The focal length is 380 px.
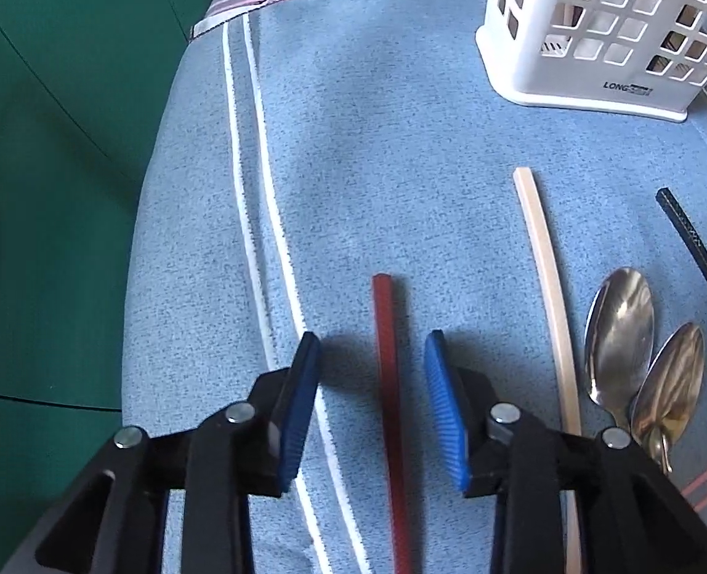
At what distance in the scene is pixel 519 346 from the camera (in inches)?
5.06

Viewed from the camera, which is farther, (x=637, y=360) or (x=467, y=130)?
(x=467, y=130)

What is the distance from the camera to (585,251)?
0.446 ft

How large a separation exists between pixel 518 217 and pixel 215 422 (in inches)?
5.16

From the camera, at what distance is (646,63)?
0.384ft

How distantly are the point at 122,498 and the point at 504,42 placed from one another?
0.212 metres

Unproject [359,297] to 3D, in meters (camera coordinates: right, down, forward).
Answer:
(0.002, 0.004, 0.138)

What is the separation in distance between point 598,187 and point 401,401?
0.128 m

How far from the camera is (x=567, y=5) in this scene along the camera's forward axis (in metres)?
0.099

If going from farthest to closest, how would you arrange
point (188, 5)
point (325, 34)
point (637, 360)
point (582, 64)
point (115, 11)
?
point (188, 5) > point (115, 11) > point (325, 34) > point (582, 64) > point (637, 360)

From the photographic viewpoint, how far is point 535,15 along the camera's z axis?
0.110 m

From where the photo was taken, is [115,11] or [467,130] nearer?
[467,130]

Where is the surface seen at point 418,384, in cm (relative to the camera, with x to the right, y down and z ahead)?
(2.2, 3.4, 12.8)

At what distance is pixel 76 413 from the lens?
0.406 metres

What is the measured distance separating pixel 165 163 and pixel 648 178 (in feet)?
0.800

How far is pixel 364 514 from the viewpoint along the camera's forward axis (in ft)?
0.380

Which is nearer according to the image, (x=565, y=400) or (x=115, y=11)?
(x=565, y=400)

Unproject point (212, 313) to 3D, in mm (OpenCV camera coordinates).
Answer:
(-55, 11, 141)

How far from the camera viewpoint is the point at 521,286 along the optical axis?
0.135 m

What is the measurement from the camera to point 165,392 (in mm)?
133

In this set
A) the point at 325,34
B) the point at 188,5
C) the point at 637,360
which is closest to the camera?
the point at 637,360

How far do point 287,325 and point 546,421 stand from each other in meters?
0.102

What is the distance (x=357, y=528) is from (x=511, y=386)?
7.5cm
